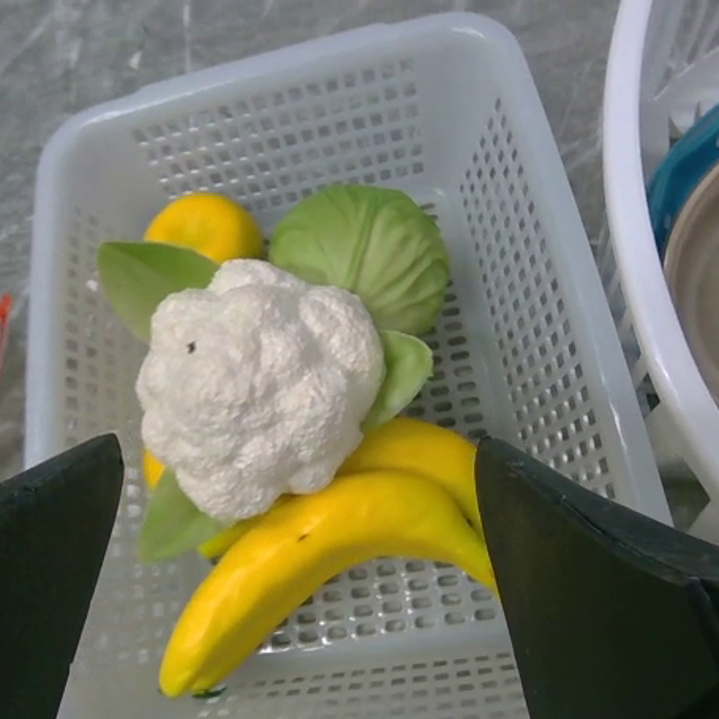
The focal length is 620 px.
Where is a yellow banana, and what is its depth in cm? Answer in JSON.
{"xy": [373, 514], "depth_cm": 27.6}
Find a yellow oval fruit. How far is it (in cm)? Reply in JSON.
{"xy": [204, 222], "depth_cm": 34.0}
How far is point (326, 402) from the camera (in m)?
0.258
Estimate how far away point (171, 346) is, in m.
0.263
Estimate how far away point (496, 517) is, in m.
0.133
